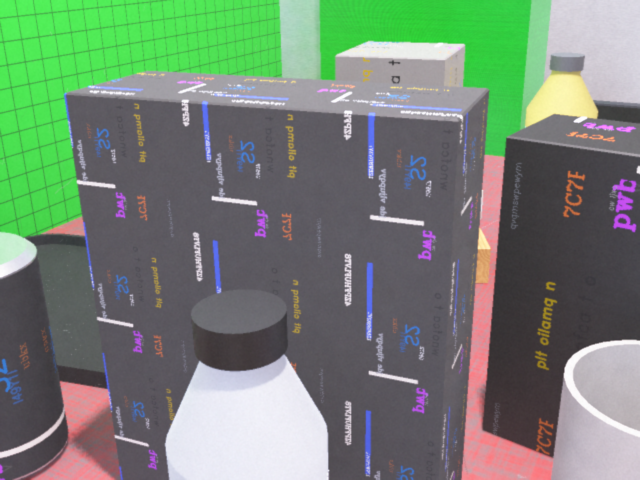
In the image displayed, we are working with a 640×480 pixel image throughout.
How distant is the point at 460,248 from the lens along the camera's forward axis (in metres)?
0.28

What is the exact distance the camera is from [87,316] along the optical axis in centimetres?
55.4

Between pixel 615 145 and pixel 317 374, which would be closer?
pixel 317 374

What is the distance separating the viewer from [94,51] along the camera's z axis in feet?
2.46

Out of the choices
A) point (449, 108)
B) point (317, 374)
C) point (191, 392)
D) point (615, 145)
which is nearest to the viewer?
point (191, 392)

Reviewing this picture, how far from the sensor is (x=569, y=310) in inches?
14.31

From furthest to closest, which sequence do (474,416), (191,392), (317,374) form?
(474,416) > (317,374) > (191,392)

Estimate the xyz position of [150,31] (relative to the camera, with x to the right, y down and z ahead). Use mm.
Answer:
(-191, -235, 819)

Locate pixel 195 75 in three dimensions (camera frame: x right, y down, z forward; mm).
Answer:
(-58, -77, 340)

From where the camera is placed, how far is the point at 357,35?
8.495 feet

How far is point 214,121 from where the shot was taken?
0.926 feet

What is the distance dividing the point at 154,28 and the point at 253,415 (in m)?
0.69

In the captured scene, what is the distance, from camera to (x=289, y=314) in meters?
0.30

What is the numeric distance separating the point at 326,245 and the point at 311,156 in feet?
0.12

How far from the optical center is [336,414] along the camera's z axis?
1.022 feet

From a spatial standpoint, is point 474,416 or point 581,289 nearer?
point 581,289

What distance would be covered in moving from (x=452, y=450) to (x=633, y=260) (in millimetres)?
121

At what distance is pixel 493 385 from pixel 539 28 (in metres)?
2.28

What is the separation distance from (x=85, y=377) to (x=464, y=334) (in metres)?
0.27

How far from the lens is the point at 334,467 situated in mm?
323

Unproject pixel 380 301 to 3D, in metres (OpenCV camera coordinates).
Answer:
(0.024, 0.024, 0.283)

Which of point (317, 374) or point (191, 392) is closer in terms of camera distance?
point (191, 392)

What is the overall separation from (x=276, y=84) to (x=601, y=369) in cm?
18.9
